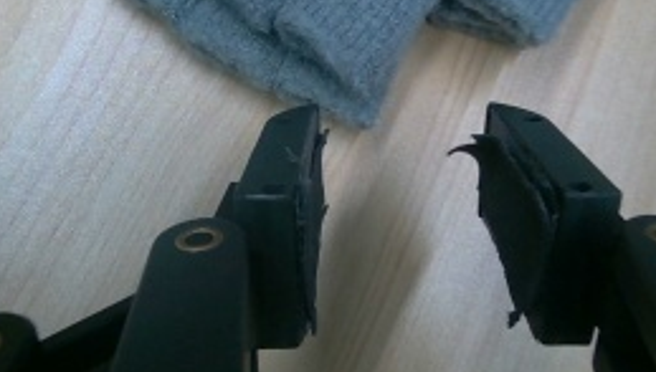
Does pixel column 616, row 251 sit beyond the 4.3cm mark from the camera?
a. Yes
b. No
a
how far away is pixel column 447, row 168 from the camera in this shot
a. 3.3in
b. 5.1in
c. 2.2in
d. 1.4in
b
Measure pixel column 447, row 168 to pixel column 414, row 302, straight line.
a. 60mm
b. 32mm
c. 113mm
b
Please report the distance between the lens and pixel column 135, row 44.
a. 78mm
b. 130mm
b
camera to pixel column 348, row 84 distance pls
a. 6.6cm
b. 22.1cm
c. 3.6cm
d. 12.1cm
d
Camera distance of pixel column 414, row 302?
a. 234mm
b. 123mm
b
